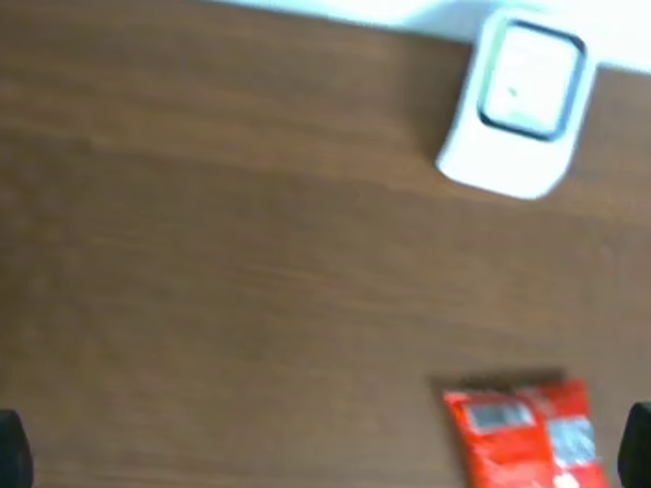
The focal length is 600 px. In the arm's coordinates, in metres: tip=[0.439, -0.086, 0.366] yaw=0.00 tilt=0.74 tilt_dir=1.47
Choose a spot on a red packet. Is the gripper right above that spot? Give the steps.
Red packet: pixel (540, 485)
Spot straight below the gripper: (278, 407)
Offset right in the picture ≈ 0.183 m
Offset up in the picture ≈ -0.050 m
Picture right, in the arm's axes = (cos(yaw), sin(yaw)) = (cos(0.00), sin(0.00)) = (1.000, 0.000)
Picture up, in the arm's axes = (-sin(yaw), cos(yaw)) = (0.000, 1.000)
Move = offset right * picture right + offset up * picture up = 0.183 * (1.000, 0.000) + (-0.050) * (0.000, 1.000) = (0.183, -0.050) m
Target = tip + move = (0.439, -0.086) + (0.183, -0.050) = (0.622, -0.136) m
Distance to move = sqrt(0.183^2 + (-0.050)^2) = 0.190 m
Lined up (within 0.02 m)? 0.190 >= 0.02, so no
